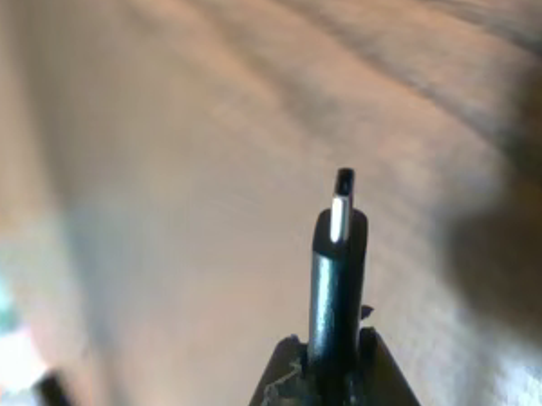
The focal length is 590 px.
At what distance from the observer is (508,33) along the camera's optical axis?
7.6 centimetres

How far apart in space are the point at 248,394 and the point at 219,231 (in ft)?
0.18

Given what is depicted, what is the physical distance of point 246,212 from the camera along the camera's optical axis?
0.15 meters

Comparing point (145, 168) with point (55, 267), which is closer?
point (145, 168)

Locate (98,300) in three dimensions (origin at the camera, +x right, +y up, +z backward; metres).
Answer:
(-0.092, -0.052, -0.328)

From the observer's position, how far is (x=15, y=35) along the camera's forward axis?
0.31m

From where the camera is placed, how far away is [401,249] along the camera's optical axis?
10.9 cm

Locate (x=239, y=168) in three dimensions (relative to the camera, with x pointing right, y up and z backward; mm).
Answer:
(-8, 9, -151)

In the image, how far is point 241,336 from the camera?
182mm

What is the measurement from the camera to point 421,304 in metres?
0.11

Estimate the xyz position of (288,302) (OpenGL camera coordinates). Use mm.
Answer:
(5, -25, -151)

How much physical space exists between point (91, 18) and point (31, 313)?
1.375 ft

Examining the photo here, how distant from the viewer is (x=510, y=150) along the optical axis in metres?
0.08

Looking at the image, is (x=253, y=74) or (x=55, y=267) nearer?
(x=253, y=74)

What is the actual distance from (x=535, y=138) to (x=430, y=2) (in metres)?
0.03

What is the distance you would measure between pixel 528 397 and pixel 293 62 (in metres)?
0.07

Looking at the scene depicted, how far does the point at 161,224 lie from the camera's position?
0.21 metres

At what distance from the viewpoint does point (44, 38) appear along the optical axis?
10.48 inches

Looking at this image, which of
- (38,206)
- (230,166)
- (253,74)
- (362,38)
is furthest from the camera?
(38,206)

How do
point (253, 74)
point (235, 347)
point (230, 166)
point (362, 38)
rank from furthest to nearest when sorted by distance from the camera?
1. point (235, 347)
2. point (230, 166)
3. point (253, 74)
4. point (362, 38)

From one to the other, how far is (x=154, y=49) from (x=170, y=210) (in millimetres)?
54

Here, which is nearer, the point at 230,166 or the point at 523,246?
the point at 523,246

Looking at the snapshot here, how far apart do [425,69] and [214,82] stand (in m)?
0.07
